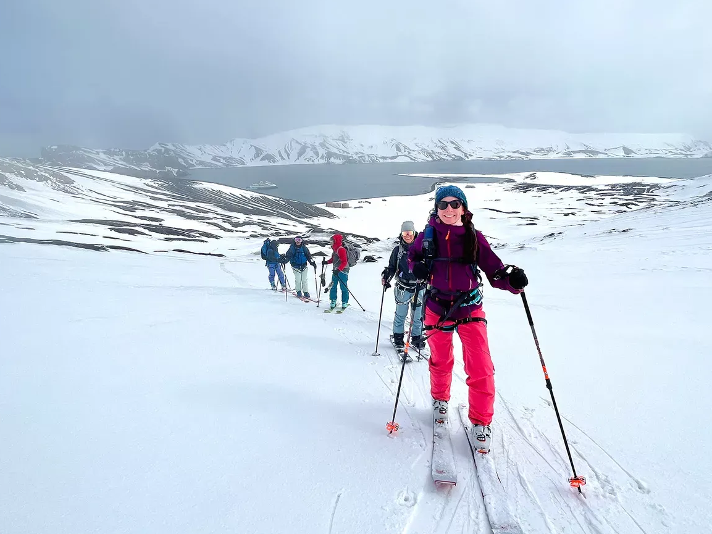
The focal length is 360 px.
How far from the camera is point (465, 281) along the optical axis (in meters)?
3.81

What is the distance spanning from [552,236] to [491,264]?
3682cm

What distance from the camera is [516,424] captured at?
13.3ft

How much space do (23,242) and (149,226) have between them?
98.5 ft

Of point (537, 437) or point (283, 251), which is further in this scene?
point (283, 251)

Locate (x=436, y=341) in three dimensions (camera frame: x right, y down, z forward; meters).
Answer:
(0.91, 0.82, 3.96)

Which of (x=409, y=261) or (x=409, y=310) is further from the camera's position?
(x=409, y=310)

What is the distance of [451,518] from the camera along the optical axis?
2800 mm

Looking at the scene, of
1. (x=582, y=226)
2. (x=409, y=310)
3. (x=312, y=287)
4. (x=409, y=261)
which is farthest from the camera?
(x=582, y=226)

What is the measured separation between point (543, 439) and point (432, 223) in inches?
106

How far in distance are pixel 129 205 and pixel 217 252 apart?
40.4 m

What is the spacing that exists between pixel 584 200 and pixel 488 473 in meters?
87.4

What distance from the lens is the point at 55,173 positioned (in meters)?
81.2

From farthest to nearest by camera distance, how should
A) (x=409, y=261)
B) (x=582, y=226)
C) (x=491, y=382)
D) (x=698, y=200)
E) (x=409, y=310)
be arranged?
(x=698, y=200)
(x=582, y=226)
(x=409, y=310)
(x=409, y=261)
(x=491, y=382)

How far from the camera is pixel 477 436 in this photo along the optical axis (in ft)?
11.8

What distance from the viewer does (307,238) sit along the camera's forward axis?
50564 mm

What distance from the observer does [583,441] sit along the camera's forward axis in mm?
3601

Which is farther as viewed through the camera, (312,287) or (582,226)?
(582,226)

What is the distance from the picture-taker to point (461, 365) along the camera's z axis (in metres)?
6.02

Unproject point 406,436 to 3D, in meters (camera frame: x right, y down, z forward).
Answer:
(0.56, 1.86, 3.91)

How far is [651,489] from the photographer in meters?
2.85

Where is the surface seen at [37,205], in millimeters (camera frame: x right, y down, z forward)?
(-39509, -7609, 50670)

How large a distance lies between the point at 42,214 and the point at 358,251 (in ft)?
171
